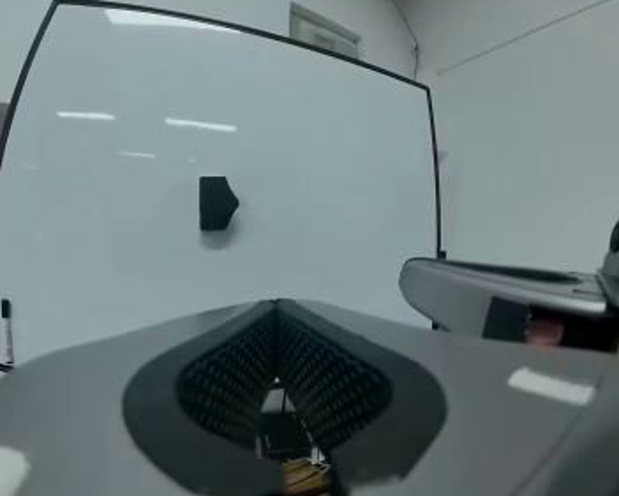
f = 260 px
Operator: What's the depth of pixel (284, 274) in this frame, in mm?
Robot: 620
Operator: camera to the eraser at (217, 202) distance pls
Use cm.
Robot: 50.2
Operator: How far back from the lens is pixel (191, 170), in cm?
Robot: 50.8
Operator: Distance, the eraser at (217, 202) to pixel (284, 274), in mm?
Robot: 227
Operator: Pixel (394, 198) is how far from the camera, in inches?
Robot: 29.8
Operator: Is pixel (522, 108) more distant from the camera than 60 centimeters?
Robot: Yes.
